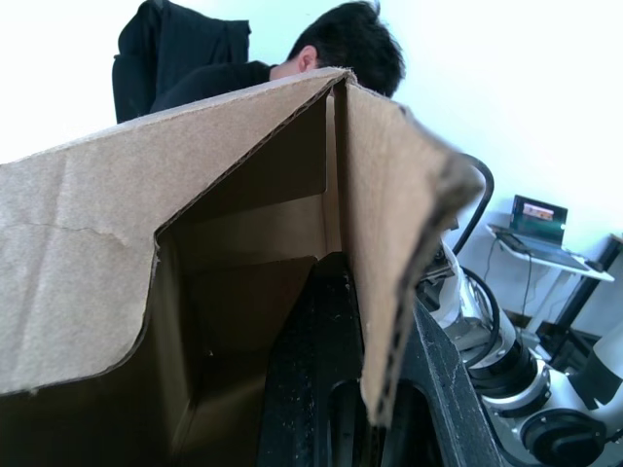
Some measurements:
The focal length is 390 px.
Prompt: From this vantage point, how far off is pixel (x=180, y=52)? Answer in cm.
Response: It's about 91.8 centimeters away.

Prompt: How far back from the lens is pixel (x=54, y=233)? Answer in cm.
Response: That's 6.1 centimeters.

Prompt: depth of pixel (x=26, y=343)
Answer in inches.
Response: The camera is 2.2 inches from pixel (x=26, y=343).

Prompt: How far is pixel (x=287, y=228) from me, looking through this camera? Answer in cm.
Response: Depth: 13.9 centimeters.

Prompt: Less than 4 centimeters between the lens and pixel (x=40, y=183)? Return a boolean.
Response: false

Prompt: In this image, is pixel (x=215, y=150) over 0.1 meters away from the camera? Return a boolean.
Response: false

